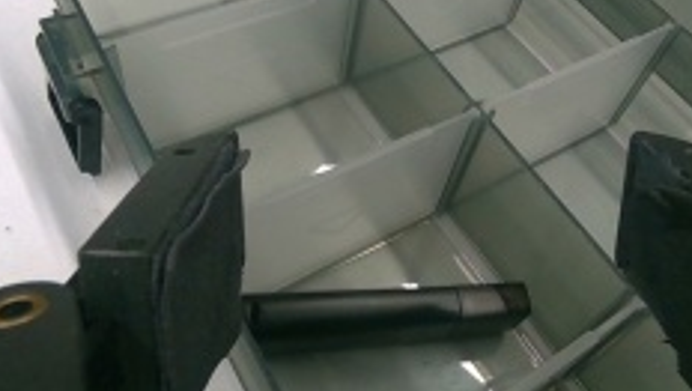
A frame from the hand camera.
Question: the depth at the point at (669, 264) (centimetres)? Number only.
Answer: 8.1

Question: What distance is the short black cylinder at pixel (386, 317) from the camera at (centimetres)? Number only.
Answer: 13.7

Question: How far off is the point at (523, 362) from whoever took this picture (centimetres)? Number only.
Answer: 15.0

Question: From the viewpoint of this shot, is the point at (508, 153) under 6.5 centimeters away? True or false?
Answer: false

Question: I need to know if the point at (228, 213) is closer than 4 centimeters to the camera. True or false?
Answer: false

Question: The point at (135, 91) — depth (centimetres)? Number only.
Answer: 14.7

Question: How much distance separates the camera from the point at (401, 368) (centimetres)? Number only.
Answer: 14.7

Question: The point at (404, 335) — depth (centimetres)? Number only.
Answer: 14.3

